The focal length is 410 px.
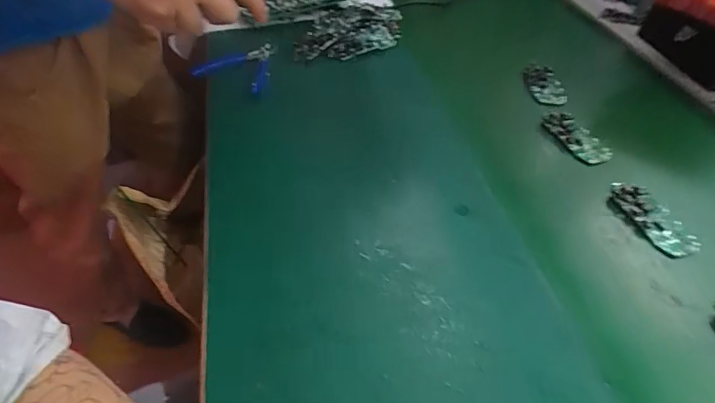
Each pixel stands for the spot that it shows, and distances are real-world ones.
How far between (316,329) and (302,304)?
0.027 meters

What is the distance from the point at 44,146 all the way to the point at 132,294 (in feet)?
2.064

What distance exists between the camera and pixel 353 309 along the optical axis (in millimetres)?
347

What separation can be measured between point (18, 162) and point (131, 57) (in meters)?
0.290

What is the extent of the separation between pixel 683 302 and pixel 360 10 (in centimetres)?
55.9

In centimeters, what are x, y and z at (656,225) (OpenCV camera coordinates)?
(31.0, 2.5, 42.3)

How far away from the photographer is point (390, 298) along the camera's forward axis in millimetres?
356

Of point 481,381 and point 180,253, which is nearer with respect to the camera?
point 481,381

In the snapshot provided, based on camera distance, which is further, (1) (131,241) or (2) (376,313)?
(1) (131,241)

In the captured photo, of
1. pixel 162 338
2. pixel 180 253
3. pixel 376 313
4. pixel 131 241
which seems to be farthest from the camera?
pixel 162 338

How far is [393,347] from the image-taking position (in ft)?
1.068

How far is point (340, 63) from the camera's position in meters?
0.620

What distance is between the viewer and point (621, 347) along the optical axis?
13.21 inches

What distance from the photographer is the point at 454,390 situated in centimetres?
30.9

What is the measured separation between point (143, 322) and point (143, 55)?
68.5cm

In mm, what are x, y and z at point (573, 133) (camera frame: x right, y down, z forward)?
(274, -86, 518)

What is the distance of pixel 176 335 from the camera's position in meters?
1.062

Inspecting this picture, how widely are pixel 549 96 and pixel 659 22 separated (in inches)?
11.31

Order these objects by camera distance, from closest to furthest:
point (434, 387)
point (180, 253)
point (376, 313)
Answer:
point (434, 387), point (376, 313), point (180, 253)

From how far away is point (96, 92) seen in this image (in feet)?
1.841

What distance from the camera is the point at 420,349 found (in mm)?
326

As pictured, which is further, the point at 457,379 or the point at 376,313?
the point at 376,313

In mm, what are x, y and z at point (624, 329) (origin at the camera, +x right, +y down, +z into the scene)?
(228, 109, 348)
